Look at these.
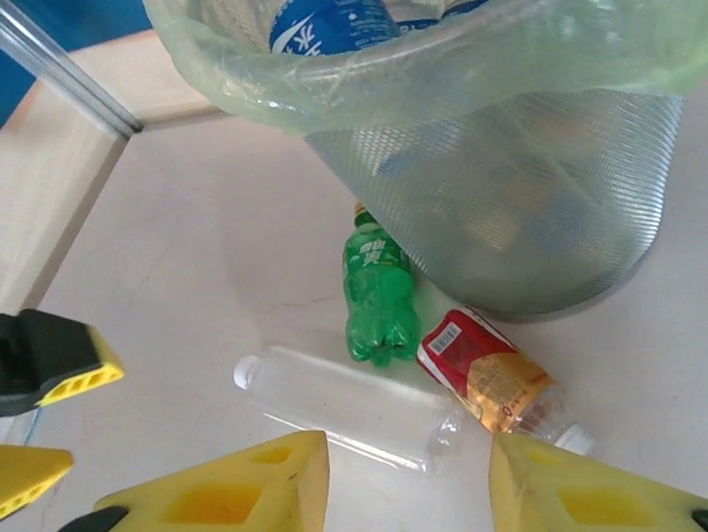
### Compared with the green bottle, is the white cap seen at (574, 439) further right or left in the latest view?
Right.

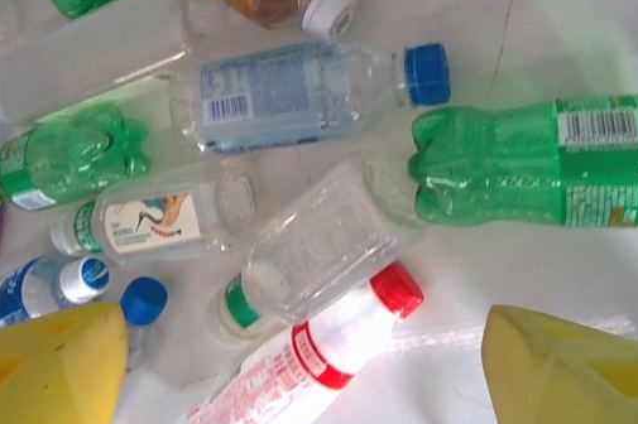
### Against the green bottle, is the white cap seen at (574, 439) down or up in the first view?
Down.

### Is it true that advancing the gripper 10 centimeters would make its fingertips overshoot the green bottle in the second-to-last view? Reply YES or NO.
NO.

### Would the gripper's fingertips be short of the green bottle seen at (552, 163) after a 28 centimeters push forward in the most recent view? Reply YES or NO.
NO.

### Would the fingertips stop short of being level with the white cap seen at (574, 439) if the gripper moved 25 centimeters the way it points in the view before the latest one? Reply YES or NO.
NO.

